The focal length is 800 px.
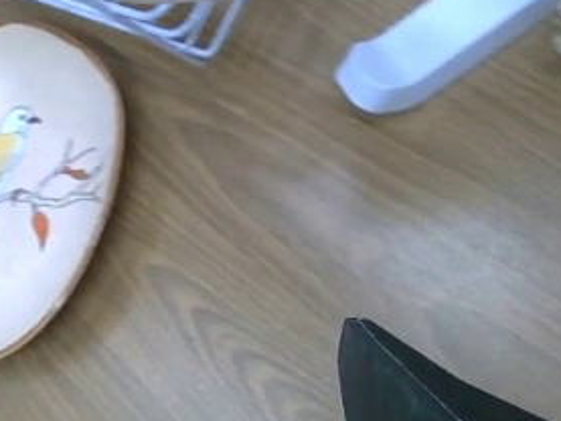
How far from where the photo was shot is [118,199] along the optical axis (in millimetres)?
409

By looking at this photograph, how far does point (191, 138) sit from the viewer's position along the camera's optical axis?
15.83 inches

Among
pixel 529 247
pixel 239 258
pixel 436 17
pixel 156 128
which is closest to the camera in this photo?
pixel 529 247

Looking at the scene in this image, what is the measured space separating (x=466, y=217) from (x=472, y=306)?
3.7 cm

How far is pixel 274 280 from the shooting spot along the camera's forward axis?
1.191 feet

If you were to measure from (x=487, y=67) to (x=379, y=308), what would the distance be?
0.369 ft

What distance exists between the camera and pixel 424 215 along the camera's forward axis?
34.6 cm

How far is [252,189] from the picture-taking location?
38.1cm

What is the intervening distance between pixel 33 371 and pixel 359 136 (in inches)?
8.00

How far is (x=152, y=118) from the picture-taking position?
1.362ft

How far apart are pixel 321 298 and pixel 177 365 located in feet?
0.249

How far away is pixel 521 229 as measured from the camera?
1.082 feet

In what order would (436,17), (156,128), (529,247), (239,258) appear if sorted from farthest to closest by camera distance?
(156,128)
(239,258)
(436,17)
(529,247)

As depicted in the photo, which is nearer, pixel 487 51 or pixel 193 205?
pixel 487 51

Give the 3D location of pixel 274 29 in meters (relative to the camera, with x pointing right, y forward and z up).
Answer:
(-0.004, 0.402, 0.090)

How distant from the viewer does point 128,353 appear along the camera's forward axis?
38.2cm

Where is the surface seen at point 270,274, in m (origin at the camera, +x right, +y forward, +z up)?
(-0.005, 0.365, -0.029)

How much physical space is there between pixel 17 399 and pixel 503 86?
27.9 centimetres

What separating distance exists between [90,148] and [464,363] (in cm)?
21.4

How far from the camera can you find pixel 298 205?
1.212 ft

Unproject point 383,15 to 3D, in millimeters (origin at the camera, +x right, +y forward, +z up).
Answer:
(47, 380, 90)

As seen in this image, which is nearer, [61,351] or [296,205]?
[296,205]
